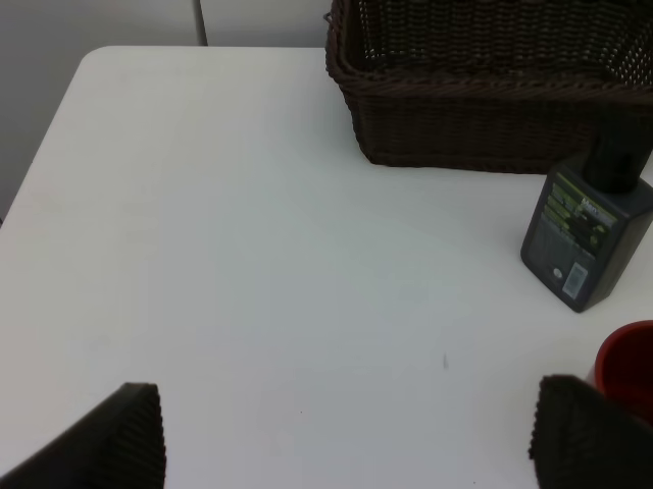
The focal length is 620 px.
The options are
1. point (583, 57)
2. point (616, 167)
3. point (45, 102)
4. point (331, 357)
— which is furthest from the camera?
point (45, 102)

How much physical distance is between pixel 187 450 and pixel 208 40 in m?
0.481

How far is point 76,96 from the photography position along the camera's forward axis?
61.3 centimetres

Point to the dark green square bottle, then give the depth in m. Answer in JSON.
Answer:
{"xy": [583, 239], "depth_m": 0.415}

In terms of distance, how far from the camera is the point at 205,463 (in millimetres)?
382

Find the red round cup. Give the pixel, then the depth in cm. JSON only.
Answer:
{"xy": [629, 363], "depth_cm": 37.0}

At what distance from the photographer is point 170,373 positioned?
419 millimetres

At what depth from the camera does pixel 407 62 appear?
0.660 metres

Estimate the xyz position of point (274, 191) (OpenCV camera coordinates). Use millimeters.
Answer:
(-50, -50, 535)

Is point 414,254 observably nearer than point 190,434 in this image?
No

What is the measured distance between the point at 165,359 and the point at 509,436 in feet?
0.765

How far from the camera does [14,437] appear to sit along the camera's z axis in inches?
15.23

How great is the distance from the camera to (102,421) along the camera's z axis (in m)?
0.100

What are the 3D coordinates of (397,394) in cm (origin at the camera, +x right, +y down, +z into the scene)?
(4.3, 9.8, 41.4)

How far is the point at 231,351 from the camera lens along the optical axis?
1.410 ft

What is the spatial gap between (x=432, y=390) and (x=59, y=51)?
59.9 cm

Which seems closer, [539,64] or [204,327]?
[204,327]

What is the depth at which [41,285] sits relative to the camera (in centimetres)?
46.1

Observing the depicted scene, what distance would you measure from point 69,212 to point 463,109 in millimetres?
329
